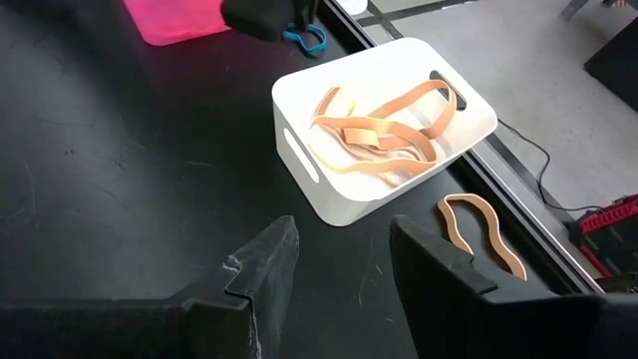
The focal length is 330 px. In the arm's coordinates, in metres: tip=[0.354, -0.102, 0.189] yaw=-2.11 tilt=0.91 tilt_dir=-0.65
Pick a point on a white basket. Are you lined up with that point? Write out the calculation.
White basket: pixel (380, 73)
Going straight down, the gripper lands at: (297, 317)
Gap right in the image ≈ 0.077 m
Gap up in the image ≈ 0.243 m
Image right, in the arm's axes = (cos(yaw), sin(yaw)) = (cos(-2.11), sin(-2.11)) = (-0.513, -0.858)
Image up, in the arm's axes = (-sin(yaw), cos(yaw)) = (0.858, -0.513)
Move = gap right × image right + gap up × image up = 0.077 × (-0.513, -0.858) + 0.243 × (0.858, -0.513) = (0.169, -0.191) m
Goal = tip + move = (0.354, -0.102) + (0.169, -0.191) = (0.523, -0.293) m
Length of the move = √(0.169² + (-0.191)²) = 0.255 m
Lined up (within 0.02 m)? 0.255 ≥ 0.02, so no
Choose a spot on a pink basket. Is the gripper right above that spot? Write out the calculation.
Pink basket: pixel (173, 21)
Going straight down, the gripper lands at: (297, 317)
Gap right in the image ≈ -0.169 m
Gap up in the image ≈ 0.333 m
Image right, in the arm's axes = (cos(yaw), sin(yaw)) = (cos(-2.11), sin(-2.11)) = (-0.513, -0.858)
Image up, in the arm's axes = (-sin(yaw), cos(yaw)) = (0.858, -0.513)
Move = gap right × image right + gap up × image up = -0.169 × (-0.513, -0.858) + 0.333 × (0.858, -0.513) = (0.372, -0.026) m
Goal = tip + move = (0.354, -0.102) + (0.372, -0.026) = (0.726, -0.128) m
Length of the move = √(0.372² + (-0.026)²) = 0.373 m
Lined up (within 0.02 m)? 0.373 ≥ 0.02, so no
